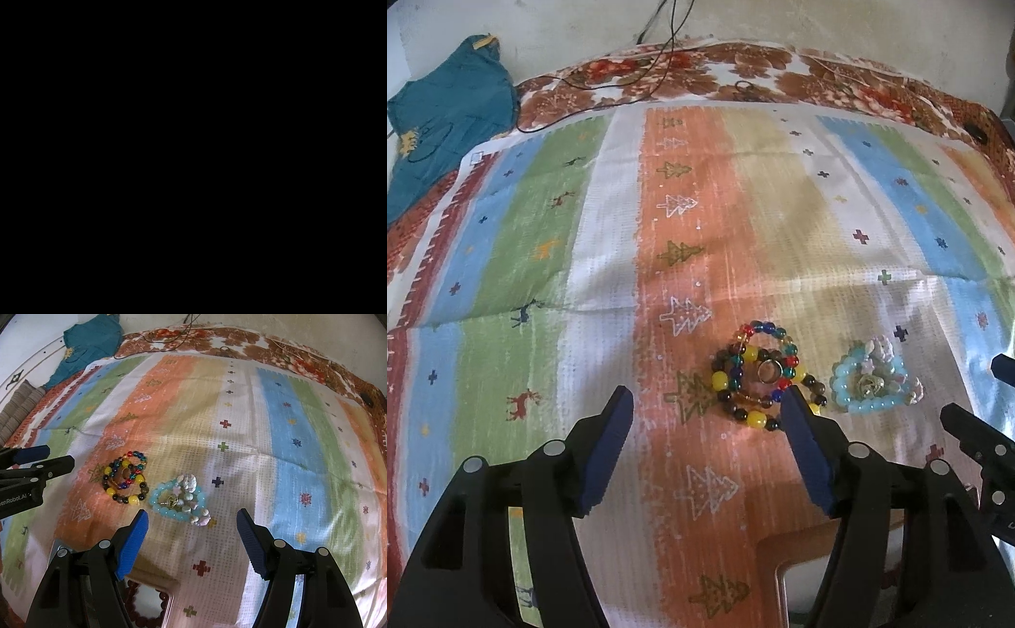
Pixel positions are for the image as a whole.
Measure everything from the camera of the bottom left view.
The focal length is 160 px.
> How distant is the surface at (138, 481) from the surface at (297, 489)? Answer in inches. Leave out the unit.
9.3
> In this picture, how far from the camera is the surface at (297, 489)? Answer in inches. Leave out the unit.
8.0
> Which is closer: the surface at (237, 560), the surface at (138, 481)?
surface at (237, 560)
